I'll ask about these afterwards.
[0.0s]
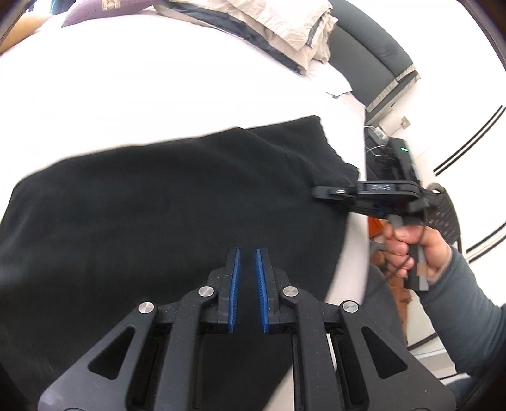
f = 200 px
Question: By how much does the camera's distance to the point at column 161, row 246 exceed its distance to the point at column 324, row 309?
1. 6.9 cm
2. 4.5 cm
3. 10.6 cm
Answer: 1

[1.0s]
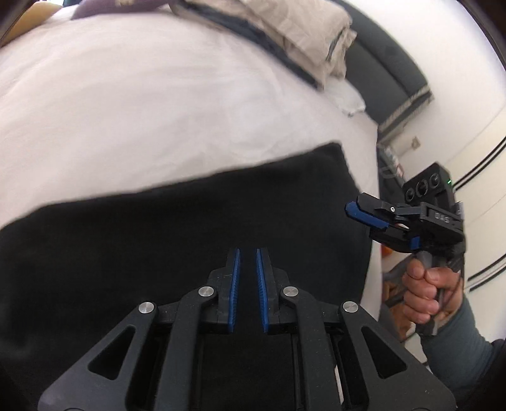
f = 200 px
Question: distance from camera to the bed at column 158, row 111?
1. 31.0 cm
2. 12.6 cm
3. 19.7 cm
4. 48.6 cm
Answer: 3

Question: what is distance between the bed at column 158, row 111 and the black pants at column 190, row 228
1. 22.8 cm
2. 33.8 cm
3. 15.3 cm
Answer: 3

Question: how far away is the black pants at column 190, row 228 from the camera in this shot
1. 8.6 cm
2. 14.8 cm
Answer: 2

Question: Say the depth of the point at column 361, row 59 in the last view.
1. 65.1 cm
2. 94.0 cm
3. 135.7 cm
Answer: 2

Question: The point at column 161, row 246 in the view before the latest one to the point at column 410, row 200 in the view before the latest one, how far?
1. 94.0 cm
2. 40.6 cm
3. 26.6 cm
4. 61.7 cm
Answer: 3

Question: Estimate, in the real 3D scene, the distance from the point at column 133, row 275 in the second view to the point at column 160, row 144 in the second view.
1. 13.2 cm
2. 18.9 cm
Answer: 1

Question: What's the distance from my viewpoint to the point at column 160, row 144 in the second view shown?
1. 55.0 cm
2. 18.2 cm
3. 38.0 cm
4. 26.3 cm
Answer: 2

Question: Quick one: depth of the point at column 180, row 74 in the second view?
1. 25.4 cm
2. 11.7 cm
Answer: 1

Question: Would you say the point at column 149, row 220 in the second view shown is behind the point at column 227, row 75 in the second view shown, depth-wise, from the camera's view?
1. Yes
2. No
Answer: 2

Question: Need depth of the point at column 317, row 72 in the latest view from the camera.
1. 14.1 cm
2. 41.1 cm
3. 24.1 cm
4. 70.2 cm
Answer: 4

